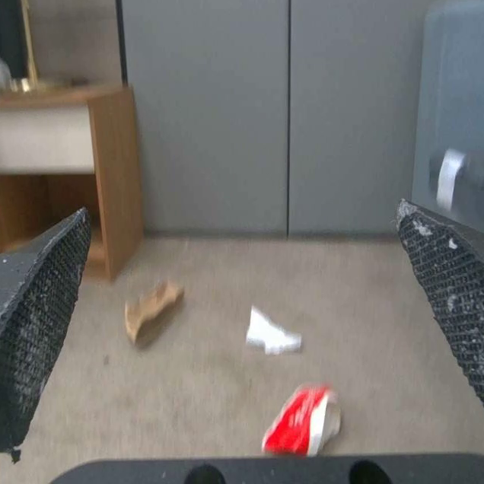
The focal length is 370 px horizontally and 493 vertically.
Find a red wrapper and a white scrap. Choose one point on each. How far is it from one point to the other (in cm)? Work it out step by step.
Red wrapper: at (301, 421), depth ≈ 65.5 cm
White scrap: at (272, 332), depth ≈ 91.2 cm
Gap across the image ≈ 5.5 cm
Depth gap = 91.2 - 65.5 = 25.7 cm
Straight-line distance = √(gap across the image² + depth gap²) = √(5.5² + 25.7²) = 26.3 cm
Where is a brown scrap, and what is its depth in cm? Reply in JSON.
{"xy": [151, 309], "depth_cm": 100.2}
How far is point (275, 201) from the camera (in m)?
1.308
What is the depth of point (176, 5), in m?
1.148
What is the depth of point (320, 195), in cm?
126.4
